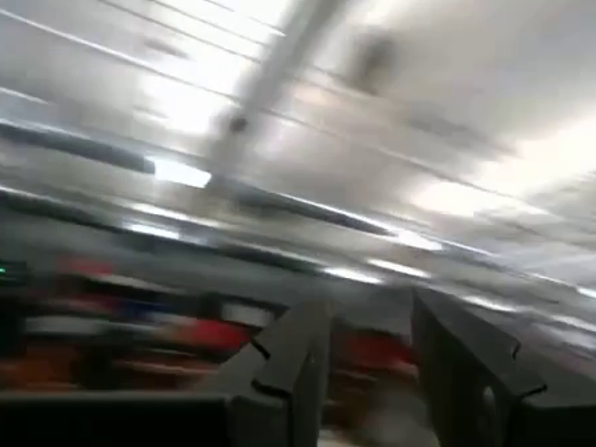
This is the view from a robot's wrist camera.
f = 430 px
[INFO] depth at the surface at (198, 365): 2.19 m.
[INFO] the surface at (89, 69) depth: 3.13 m.
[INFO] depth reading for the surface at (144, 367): 2.13 m.
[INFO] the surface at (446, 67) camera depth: 2.63 m.
